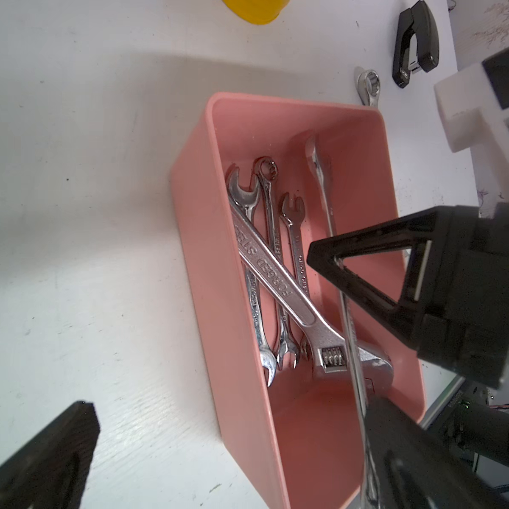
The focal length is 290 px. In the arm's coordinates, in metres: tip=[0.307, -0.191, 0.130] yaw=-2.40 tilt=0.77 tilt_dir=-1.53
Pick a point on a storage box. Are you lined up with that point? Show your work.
Storage box: at (256, 130)
Where the gripper would land, going straight down: (142, 342)
Gap right in the image ≈ 0.060 m
Gap up in the image ≈ 0.136 m
Image right, in the arm's axes = (cos(yaw), sin(yaw)) = (cos(-2.40), sin(-2.40)) = (-0.737, -0.675)
Image up, in the arm's axes = (-sin(yaw), cos(yaw)) = (0.675, -0.737)
Move = gap right × image right + gap up × image up = 0.060 × (-0.737, -0.675) + 0.136 × (0.675, -0.737) = (0.048, -0.141) m
Target = tip + move = (0.307, -0.191) + (0.048, -0.141) = (0.355, -0.332) m
Length of the move = √(0.048² + (-0.141)²) = 0.149 m
Lined up (within 0.02 m)? 0.149 ≥ 0.02, so no
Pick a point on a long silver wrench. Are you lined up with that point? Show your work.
Long silver wrench: at (324, 338)
Where the gripper would land, going straight down: (142, 342)
Gap right in the image ≈ 0.143 m
Gap up in the image ≈ -0.006 m
Image right, in the arm's axes = (cos(yaw), sin(yaw)) = (cos(-2.40), sin(-2.40)) = (-0.737, -0.675)
Image up, in the arm's axes = (-sin(yaw), cos(yaw)) = (0.675, -0.737)
Move = gap right × image right + gap up × image up = 0.143 × (-0.737, -0.675) + (-0.006) × (0.675, -0.737) = (-0.109, -0.092) m
Target = tip + move = (0.307, -0.191) + (-0.109, -0.092) = (0.198, -0.283) m
Length of the move = √((-0.109)² + (-0.092)²) = 0.143 m
Lined up (within 0.02 m)? 0.143 ≥ 0.02, so no
